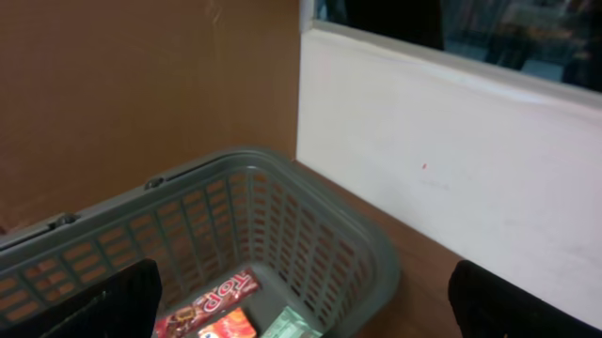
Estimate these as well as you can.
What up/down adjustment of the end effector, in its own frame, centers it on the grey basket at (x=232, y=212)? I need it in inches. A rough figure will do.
Go 8 inches down.

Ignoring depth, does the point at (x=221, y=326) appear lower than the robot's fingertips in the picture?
Yes.

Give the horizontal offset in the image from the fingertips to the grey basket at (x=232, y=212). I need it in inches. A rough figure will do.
5 inches to the left, approximately.

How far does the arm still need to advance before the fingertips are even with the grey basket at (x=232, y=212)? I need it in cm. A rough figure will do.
Estimated 35 centimeters.

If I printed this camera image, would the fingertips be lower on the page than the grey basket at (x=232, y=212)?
Yes.

